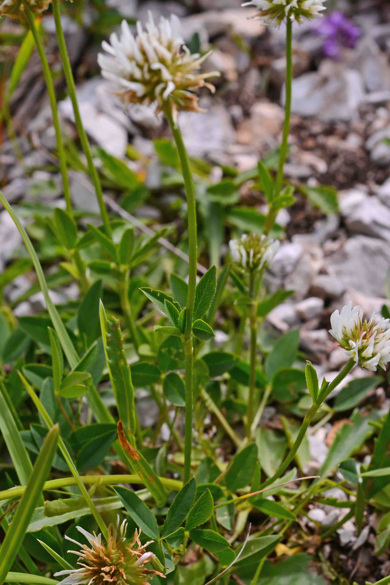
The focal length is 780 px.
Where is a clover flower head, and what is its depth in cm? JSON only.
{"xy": [155, 66], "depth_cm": 17.3}
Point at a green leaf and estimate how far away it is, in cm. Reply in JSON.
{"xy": [118, 370], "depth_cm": 21.2}
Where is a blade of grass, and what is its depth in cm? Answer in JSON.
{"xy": [65, 457], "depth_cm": 19.6}
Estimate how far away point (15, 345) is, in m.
0.279
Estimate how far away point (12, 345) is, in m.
0.279
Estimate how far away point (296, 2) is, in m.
0.212
